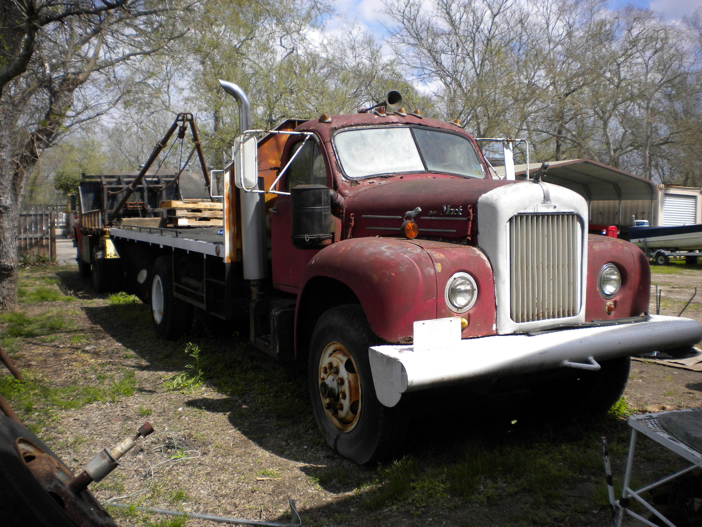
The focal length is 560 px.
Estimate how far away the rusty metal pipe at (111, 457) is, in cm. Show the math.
Opposite edges: (71, 490), (150, 424)
Real span ≈ 38.2 cm
Span in the image = √((150 − 71)² + (490 − 424)²) = 103 px
Depth = focal length × real span ÷ span in the image = 560 × 38.2 ÷ 103 = 207.7 cm
